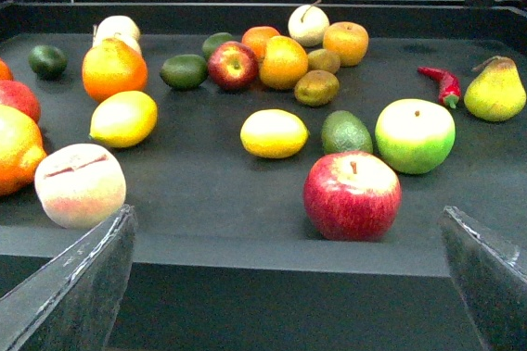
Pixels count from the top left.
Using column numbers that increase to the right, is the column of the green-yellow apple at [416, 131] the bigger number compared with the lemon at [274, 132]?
yes
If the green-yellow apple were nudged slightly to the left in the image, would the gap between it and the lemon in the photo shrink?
yes
